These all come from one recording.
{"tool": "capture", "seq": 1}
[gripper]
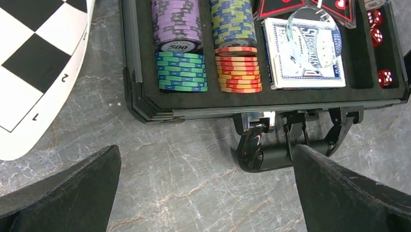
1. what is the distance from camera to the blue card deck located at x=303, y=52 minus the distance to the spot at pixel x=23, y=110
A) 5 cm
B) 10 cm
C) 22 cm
A
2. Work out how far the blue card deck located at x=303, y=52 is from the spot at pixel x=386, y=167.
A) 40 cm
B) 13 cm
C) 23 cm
C
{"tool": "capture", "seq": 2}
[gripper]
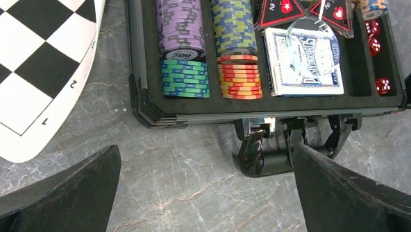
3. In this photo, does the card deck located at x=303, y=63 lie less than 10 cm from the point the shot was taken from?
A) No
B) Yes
A
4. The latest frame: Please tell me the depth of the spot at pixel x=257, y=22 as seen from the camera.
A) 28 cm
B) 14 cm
A
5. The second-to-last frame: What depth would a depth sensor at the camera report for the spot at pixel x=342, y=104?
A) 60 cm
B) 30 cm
B
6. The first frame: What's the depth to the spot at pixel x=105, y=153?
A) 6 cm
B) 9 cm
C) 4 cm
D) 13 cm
D
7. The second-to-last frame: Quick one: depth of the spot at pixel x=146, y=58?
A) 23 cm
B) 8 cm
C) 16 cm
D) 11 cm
A
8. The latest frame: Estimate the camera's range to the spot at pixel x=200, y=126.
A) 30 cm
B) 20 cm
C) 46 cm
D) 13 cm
A
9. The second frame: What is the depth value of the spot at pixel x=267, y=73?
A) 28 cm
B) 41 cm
A
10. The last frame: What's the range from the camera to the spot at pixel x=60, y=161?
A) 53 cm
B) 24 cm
B
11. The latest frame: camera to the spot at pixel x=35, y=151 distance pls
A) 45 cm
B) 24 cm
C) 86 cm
B
